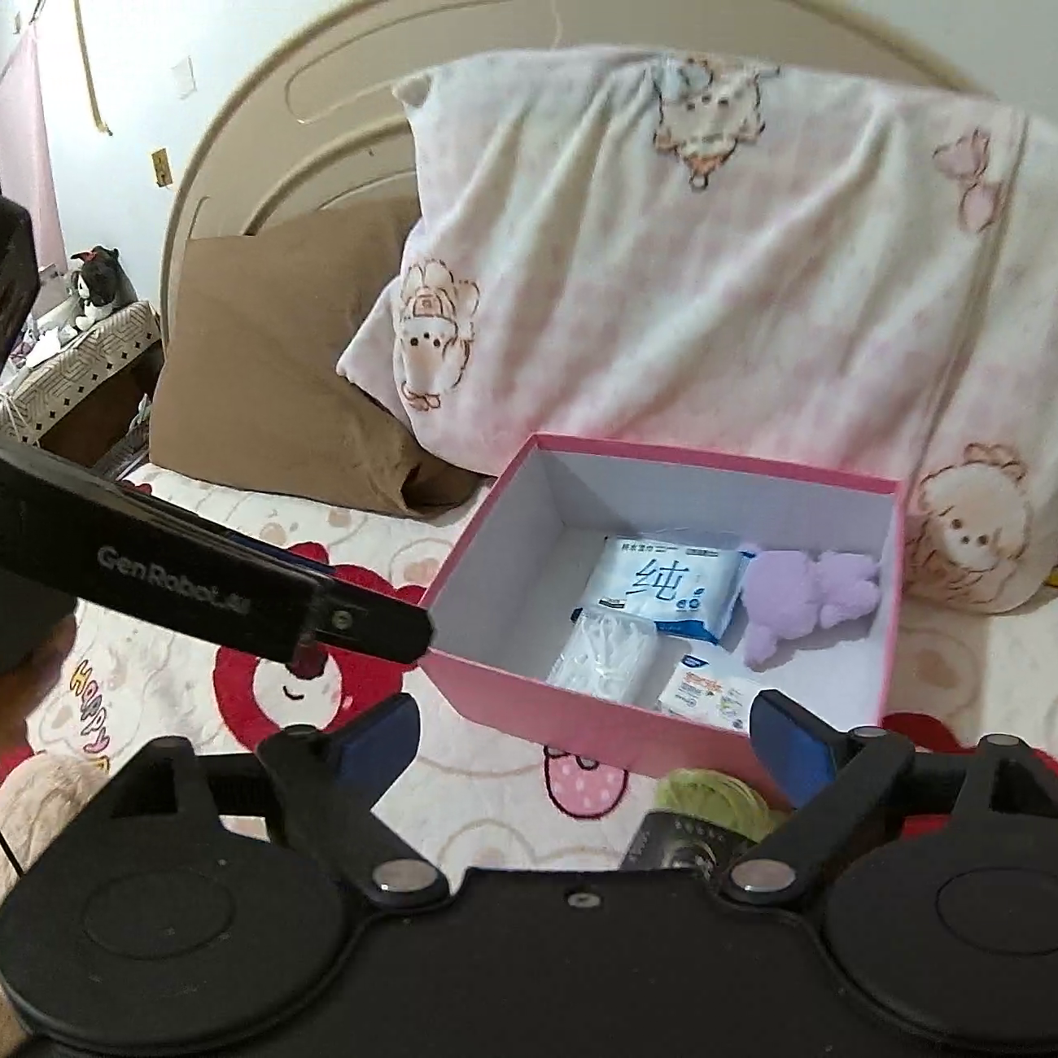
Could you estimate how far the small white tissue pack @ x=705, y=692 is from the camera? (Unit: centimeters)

About 39.5cm.

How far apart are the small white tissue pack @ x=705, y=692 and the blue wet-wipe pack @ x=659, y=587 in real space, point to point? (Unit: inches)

About 3.8in.

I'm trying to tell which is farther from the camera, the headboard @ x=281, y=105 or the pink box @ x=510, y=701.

The headboard.

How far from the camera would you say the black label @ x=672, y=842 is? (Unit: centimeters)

About 29.0cm.

